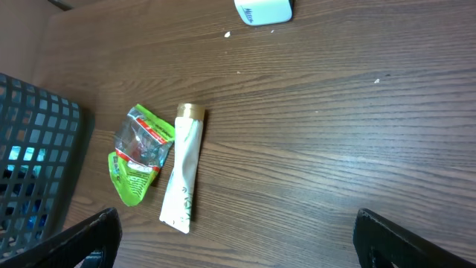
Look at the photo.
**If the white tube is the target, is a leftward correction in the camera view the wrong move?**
No.

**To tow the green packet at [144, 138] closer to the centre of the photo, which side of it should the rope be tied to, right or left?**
Right.

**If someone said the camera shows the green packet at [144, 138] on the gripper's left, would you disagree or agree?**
Agree.

